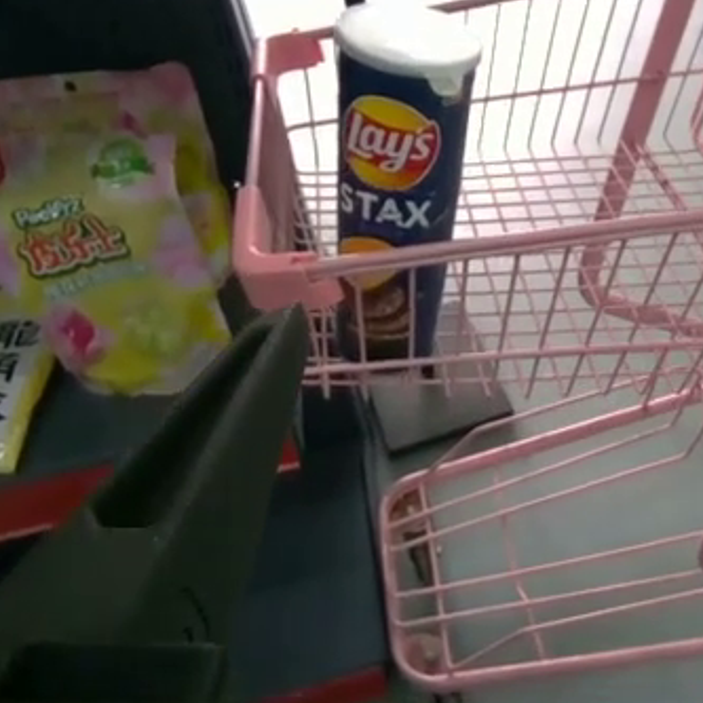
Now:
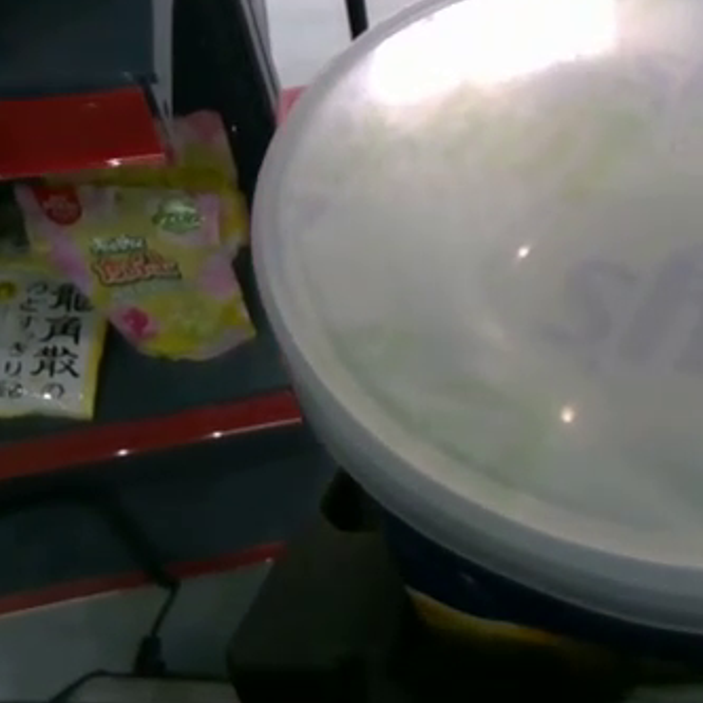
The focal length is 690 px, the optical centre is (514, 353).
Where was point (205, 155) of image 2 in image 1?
[175, 124]
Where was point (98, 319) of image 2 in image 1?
[41, 353]
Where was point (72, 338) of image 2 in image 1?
[4, 375]
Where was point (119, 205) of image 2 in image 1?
[51, 159]
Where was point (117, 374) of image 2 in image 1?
[56, 420]
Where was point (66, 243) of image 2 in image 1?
out of view
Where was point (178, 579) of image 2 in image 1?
out of view
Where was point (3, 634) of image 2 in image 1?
out of view
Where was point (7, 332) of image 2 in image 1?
out of view
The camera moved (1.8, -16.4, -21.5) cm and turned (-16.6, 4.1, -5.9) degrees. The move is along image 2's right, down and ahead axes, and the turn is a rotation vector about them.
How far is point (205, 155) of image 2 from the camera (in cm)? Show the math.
In image 1: (175, 124)
Lens distortion: small
Without the rotation = (175, 124) rotated by (16.6, -4.1, 5.9) degrees = (89, -193)
Disparity in y = -193 - 155 = -348 px
Pixels from centre = -193 - 353 = -546 px
Depth = (focal length * move down - pixels from centre * move ahead) / disparity = (690 * (-16.4) - (-546) * (-21.5)) / (-348) = (-11316 - 11739) / (-348) = -23055 / (-348) = 66.2 cm
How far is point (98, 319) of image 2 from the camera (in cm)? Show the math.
In image 1: (41, 353)
Lens distortion: small
Without the rotation = (41, 353) rotated by (16.6, -4.1, 5.9) degrees = (-52, 83)
Disparity in y = 83 - 319 = -236 px
Pixels from centre = 83 - 353 = -270 px
Depth = (focal length * move down - pixels from centre * move ahead) / disparity = (690 * (-16.4) - (-270) * (-21.5)) / (-236) = (-11316 - 5805) / (-236) = -17121 / (-236) = 72.5 cm
